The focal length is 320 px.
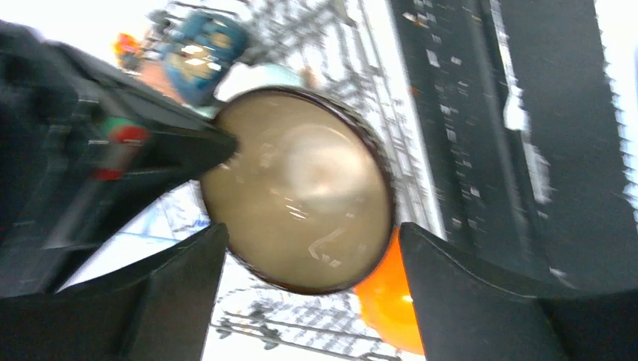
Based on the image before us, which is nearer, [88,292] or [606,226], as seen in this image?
[88,292]

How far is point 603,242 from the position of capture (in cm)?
25.4

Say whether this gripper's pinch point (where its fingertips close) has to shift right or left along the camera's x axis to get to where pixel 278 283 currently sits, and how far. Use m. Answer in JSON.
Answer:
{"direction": "left", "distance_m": 0.022}

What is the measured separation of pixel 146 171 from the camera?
0.434ft

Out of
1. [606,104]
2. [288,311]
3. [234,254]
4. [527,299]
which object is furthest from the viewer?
[288,311]

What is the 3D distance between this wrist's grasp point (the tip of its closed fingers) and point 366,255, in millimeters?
33

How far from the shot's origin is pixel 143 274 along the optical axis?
0.08 meters

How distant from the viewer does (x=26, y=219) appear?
0.09 m

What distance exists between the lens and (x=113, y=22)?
67.9cm

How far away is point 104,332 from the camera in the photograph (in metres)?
0.06

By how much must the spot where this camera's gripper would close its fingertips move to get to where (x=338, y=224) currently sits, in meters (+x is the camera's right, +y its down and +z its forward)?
(0.012, 0.003, 0.028)

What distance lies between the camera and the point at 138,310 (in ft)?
0.24

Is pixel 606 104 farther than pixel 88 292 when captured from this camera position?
Yes

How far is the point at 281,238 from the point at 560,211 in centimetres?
23.7

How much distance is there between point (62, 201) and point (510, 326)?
0.402 ft

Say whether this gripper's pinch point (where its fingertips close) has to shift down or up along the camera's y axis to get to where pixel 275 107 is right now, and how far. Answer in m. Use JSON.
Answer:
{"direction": "up", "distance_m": 0.056}

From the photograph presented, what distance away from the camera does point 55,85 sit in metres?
0.10

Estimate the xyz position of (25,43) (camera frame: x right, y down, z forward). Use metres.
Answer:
(-0.097, -0.046, 0.105)

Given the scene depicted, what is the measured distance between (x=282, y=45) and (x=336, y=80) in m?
0.09

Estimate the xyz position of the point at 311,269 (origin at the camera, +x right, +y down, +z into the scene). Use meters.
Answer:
(-0.005, 0.048, 0.182)

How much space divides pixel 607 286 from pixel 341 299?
30.2cm

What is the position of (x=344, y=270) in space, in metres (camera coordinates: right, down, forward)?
(0.013, 0.046, 0.171)

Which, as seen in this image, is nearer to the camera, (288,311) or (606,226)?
(606,226)

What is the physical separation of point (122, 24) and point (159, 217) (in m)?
0.42

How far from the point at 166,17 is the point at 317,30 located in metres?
0.21

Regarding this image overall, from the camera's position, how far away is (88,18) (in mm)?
753

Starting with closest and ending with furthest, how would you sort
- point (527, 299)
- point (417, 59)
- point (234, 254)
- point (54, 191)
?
point (527, 299), point (54, 191), point (234, 254), point (417, 59)
